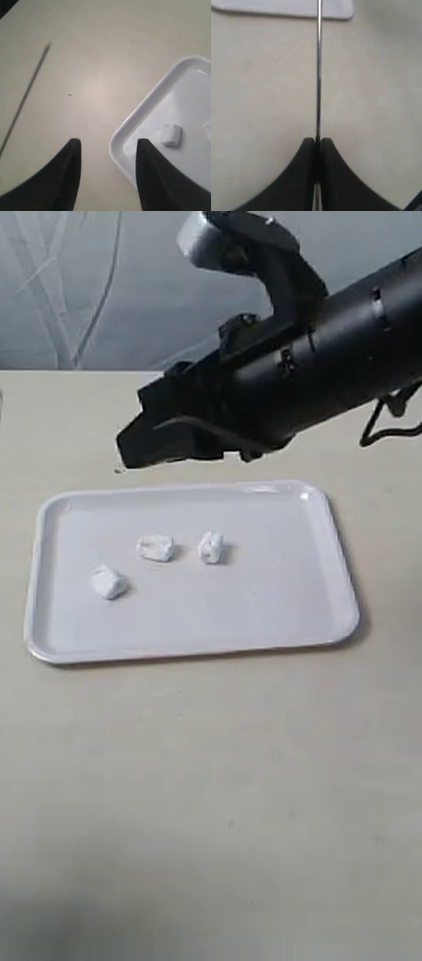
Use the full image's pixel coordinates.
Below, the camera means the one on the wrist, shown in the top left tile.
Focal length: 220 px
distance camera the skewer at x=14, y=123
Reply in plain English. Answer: It's 44.3 cm away.
